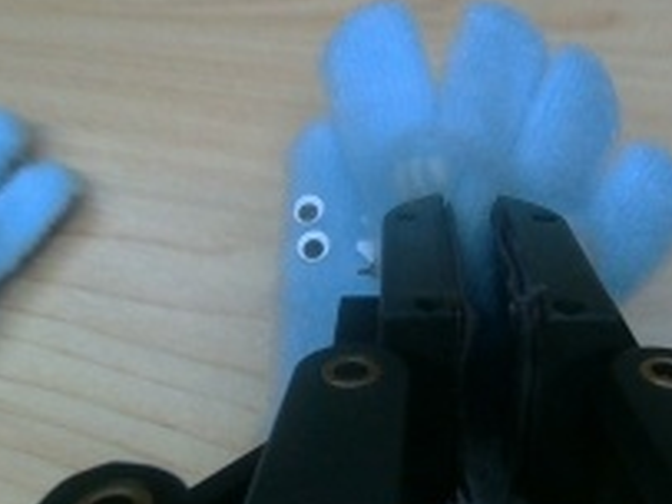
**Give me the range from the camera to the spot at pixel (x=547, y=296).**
8.0 cm.

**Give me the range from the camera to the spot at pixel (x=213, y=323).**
16.7 cm.

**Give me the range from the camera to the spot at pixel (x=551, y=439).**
7.8 cm.

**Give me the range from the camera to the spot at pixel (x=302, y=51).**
20.4 cm.

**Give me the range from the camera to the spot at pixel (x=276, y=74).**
20.1 cm.

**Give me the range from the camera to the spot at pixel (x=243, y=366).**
16.1 cm.

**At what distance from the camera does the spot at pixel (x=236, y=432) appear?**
15.4 cm.

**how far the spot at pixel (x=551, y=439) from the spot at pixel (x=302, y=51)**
15.1 cm.

